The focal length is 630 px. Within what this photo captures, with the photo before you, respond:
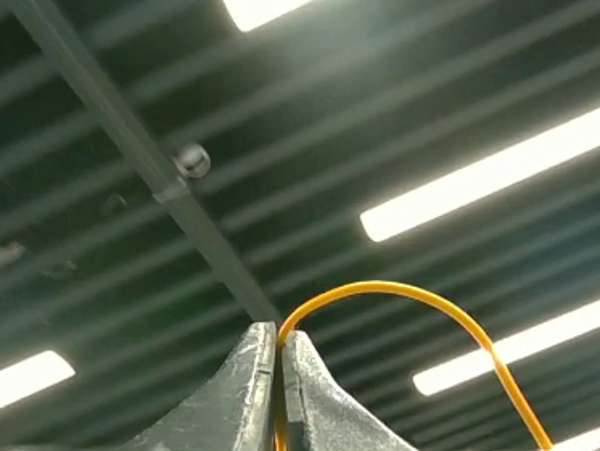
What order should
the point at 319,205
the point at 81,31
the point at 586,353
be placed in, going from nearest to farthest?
1. the point at 81,31
2. the point at 319,205
3. the point at 586,353

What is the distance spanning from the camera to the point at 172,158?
1.462 m

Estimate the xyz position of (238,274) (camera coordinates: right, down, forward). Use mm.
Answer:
(-163, 131, 1670)

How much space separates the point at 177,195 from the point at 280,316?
528 millimetres

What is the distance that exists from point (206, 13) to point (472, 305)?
125.1 centimetres

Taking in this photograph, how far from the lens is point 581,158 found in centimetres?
177.3

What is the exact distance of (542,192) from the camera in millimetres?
1819

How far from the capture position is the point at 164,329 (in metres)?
1.786

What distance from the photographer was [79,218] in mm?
1532

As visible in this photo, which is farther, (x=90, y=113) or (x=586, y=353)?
(x=586, y=353)

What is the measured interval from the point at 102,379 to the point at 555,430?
1.887 m

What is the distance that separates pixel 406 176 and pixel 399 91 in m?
0.280

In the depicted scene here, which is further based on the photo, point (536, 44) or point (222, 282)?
point (222, 282)

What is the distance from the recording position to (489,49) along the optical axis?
1427 mm

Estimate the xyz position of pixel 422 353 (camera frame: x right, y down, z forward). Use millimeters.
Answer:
(413, 434, 2127)

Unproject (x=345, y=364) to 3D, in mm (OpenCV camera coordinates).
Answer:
(149, 464, 2085)

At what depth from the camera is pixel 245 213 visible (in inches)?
62.62

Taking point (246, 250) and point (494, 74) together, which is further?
point (246, 250)

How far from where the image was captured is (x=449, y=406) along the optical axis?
7.793ft

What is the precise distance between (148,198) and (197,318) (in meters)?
0.418

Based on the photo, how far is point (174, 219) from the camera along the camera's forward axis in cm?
154.5

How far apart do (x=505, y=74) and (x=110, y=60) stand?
90.7cm

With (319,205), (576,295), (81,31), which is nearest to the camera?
(81,31)
